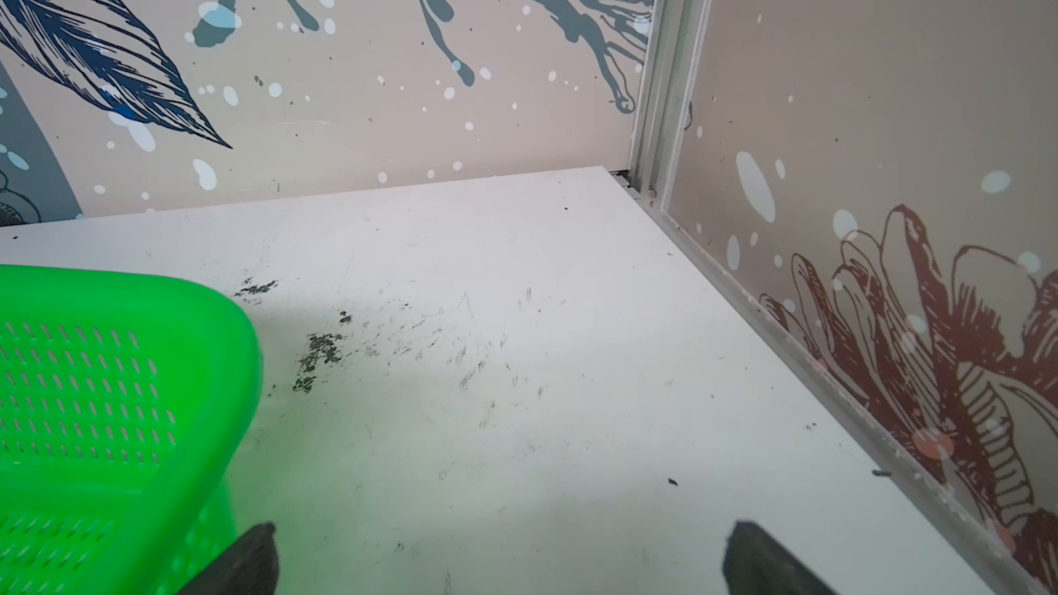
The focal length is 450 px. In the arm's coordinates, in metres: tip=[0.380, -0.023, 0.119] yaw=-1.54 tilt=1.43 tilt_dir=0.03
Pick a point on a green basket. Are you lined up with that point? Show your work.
Green basket: pixel (59, 395)
Spot straight below the gripper: below the picture
Gap right in the picture ≈ -0.194 m
Gap up in the picture ≈ 0.085 m
Picture right, in the arm's axes = (cos(yaw), sin(yaw)) = (cos(-1.54), sin(-1.54)) = (0.031, -1.000)
Picture up, in the arm's axes = (-sin(yaw), cos(yaw)) = (1.000, 0.031)
Move = gap right × picture right + gap up × picture up = -0.194 × (0.031, -1.000) + 0.085 × (1.000, 0.031) = (0.079, 0.197) m
Goal = tip + move = (0.380, -0.023) + (0.079, 0.197) = (0.459, 0.174) m
Length of the move = √(0.079² + 0.197²) = 0.212 m
Lined up (within 0.02 m)? 0.212 ≥ 0.02, so no
